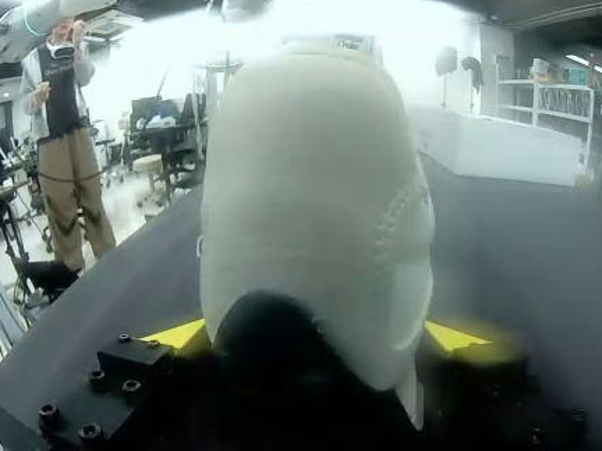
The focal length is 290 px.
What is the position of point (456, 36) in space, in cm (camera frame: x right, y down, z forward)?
(261.0, -324.4, 375.0)

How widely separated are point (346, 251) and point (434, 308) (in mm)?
116

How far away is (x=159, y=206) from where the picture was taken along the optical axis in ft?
8.44

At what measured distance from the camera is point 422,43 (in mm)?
3873

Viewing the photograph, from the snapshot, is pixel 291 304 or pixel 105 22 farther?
pixel 105 22

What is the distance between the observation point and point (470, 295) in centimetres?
15.7

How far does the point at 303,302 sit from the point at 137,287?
0.16 m

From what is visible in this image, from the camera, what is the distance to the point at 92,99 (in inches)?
164.19

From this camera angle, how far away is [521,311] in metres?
0.14

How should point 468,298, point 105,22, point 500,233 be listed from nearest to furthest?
point 468,298 < point 500,233 < point 105,22

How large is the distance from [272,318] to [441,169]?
48.0cm

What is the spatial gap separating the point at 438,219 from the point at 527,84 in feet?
15.88

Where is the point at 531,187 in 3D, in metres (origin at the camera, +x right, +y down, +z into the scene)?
(0.378, -0.062, 0.372)

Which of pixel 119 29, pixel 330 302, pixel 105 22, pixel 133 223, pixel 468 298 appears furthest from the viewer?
pixel 119 29

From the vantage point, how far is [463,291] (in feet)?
0.53

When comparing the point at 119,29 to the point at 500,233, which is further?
the point at 119,29

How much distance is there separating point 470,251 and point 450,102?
5.03 m

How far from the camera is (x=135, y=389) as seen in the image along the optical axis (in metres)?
0.06

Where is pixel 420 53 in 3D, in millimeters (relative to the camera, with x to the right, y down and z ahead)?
(1916, -2831, 3942)

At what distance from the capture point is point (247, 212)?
6.8 centimetres

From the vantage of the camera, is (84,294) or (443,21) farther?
(443,21)

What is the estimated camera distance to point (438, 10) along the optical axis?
3589mm
